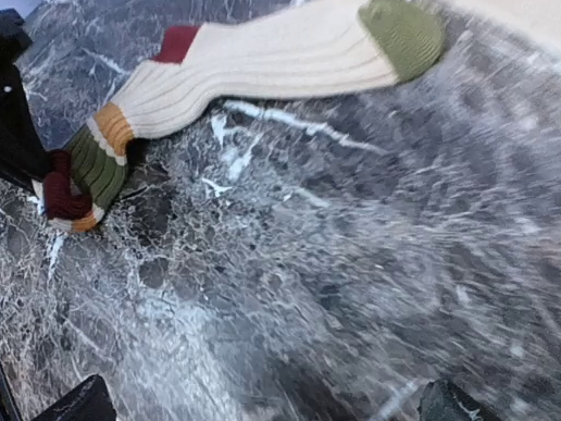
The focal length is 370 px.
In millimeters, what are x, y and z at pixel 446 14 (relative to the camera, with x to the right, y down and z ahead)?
(90, -105, 168)

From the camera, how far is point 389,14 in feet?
0.58

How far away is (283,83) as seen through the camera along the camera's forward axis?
7.01 inches

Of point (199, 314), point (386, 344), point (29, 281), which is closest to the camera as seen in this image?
point (386, 344)

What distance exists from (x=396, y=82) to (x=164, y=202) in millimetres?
124

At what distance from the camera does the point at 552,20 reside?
0.445 ft

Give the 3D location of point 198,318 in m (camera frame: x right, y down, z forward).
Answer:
(-0.034, 0.044, 0.147)

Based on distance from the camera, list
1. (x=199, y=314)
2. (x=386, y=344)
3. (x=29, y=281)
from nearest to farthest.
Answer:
(x=386, y=344) < (x=199, y=314) < (x=29, y=281)

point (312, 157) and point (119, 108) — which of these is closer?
point (312, 157)

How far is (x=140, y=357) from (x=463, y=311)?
0.437 ft

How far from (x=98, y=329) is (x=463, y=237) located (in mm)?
167

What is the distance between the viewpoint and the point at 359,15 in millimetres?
182

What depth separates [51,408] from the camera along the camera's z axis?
0.07m

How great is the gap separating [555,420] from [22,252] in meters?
0.28

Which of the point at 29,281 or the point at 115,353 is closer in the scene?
the point at 115,353

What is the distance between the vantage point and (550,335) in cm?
10.4

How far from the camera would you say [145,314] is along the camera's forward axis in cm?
15.5

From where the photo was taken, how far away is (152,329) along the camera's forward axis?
151 mm

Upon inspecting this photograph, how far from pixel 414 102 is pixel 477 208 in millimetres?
55

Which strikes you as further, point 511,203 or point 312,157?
point 312,157

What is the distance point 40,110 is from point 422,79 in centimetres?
27.6

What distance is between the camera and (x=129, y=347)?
151 millimetres

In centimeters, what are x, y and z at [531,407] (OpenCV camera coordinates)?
(8.8, 6.8, 9.8)
